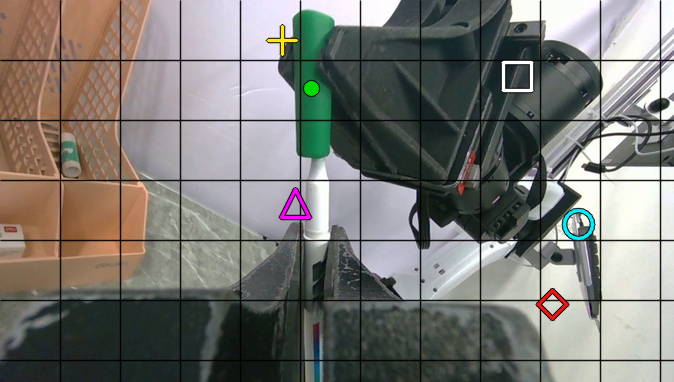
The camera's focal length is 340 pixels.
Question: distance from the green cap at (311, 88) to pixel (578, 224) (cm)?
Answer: Measured point to point, the green cap at (311, 88) and pixel (578, 224) are 69.7cm apart.

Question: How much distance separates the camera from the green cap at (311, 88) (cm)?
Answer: The distance between the lens and the green cap at (311, 88) is 10.2cm.

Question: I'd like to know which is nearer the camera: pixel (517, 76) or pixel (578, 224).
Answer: Of pixel (517, 76) and pixel (578, 224), the lower depth value goes to pixel (517, 76).

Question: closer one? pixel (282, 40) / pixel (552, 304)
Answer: Of pixel (282, 40) and pixel (552, 304), the one in front from the camera's view is pixel (282, 40).

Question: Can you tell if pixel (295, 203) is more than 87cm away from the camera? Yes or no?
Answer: no

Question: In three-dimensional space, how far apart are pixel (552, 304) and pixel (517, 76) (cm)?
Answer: The distance separating pixel (552, 304) and pixel (517, 76) is roughly 128.6cm.

